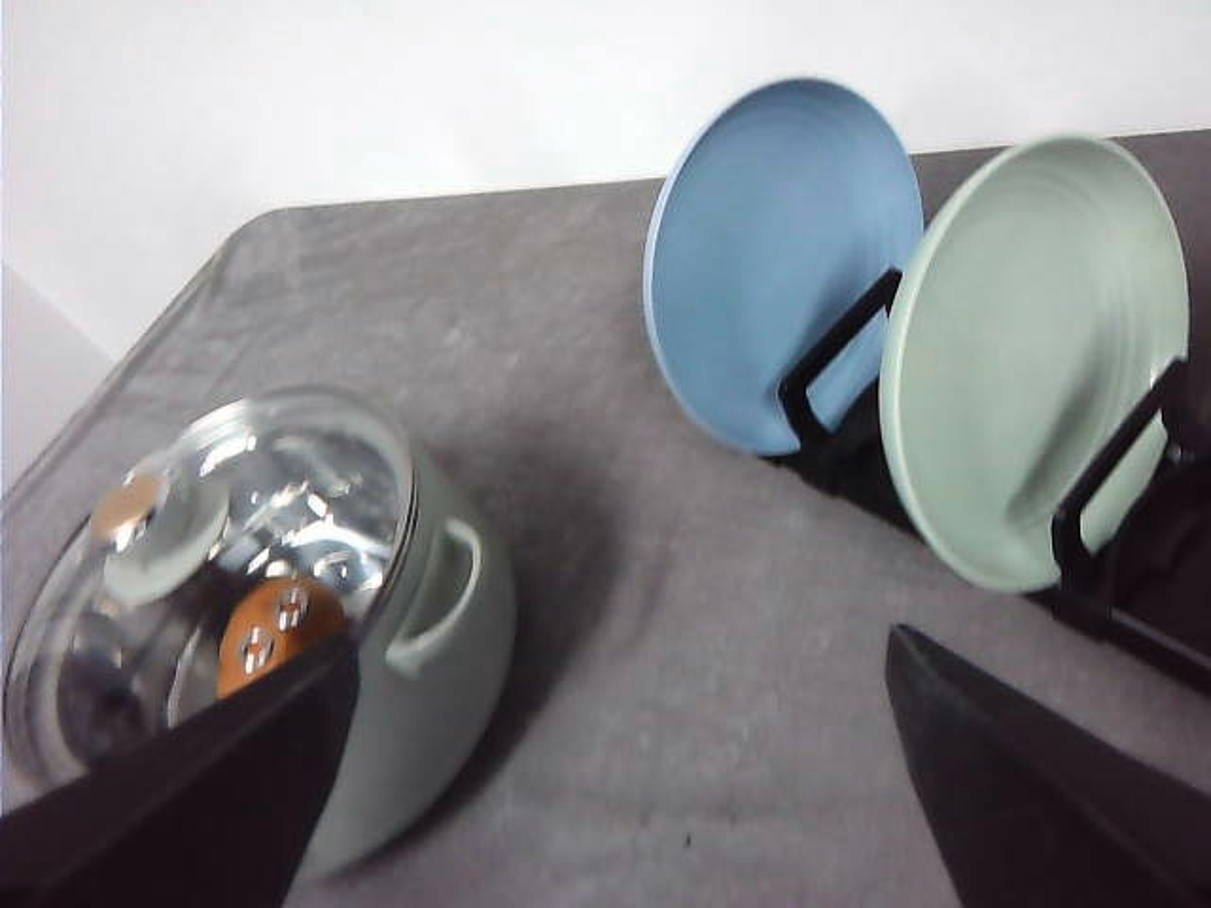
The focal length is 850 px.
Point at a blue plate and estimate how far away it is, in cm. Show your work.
Position in the image: (788, 207)
Edge pixels: (680, 401), (858, 97)
Span in the image = sqrt((858 - 680)^2 + (401 - 97)^2) = 352 px
True span: about 19.4 cm
Distance = focal length * true span / span in the image = 850 * 19.4 / 352 = 46.8 cm
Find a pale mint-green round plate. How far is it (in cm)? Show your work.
Position in the image: (1041, 311)
Edge pixels: (920, 533), (1131, 157)
Span in the image = sqrt((1131 - 920)^2 + (533 - 157)^2) = 431 px
True span: about 19.4 cm
Distance = focal length * true span / span in the image = 850 * 19.4 / 431 = 38.3 cm
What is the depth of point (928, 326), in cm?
36.5
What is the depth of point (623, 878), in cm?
41.0
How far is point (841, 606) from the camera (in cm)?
46.4
